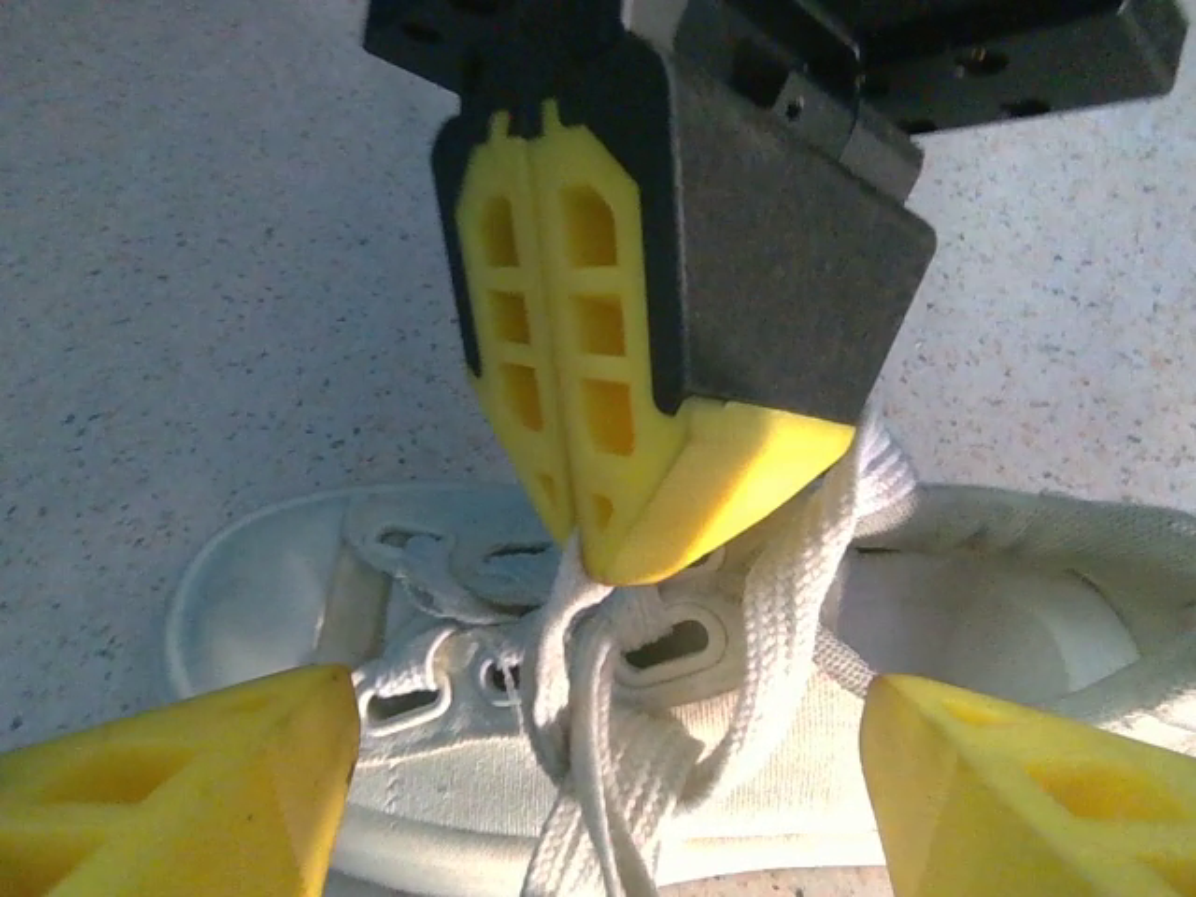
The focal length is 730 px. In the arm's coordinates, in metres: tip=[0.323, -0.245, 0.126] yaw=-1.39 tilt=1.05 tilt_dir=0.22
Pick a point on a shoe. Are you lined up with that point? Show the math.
Shoe: at (570, 737)
Spot straight below the gripper: (619, 754)
Offset right in the image ≈ -0.007 m
Offset up in the image ≈ 0.001 m
Image right, in the arm's axes = (cos(yaw), sin(yaw)) = (cos(-1.39), sin(-1.39)) = (0.180, -0.984)
Image up, in the arm's axes = (-sin(yaw), cos(yaw)) = (0.984, 0.180)
Move = offset right × image right + offset up × image up = -0.007 × (0.180, -0.984) + 0.001 × (0.984, 0.180) = (0.000, 0.007) m
Goal = tip + move = (0.323, -0.245) + (0.000, 0.007) = (0.323, -0.238) m
Length of the move = √(0.000² + 0.007²) = 0.007 m
Lined up (within 0.02 m)? 0.007 < 0.02, so yes
